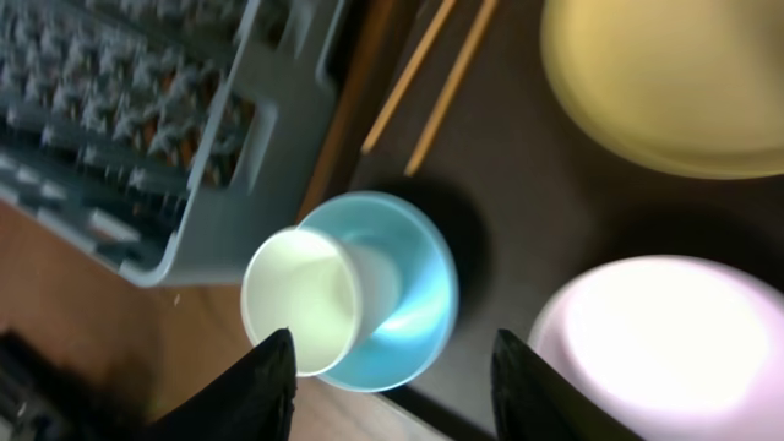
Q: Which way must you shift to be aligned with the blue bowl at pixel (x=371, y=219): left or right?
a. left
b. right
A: a
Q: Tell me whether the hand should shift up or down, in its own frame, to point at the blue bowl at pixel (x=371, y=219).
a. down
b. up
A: a
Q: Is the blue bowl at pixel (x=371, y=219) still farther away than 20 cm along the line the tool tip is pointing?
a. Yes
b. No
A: b
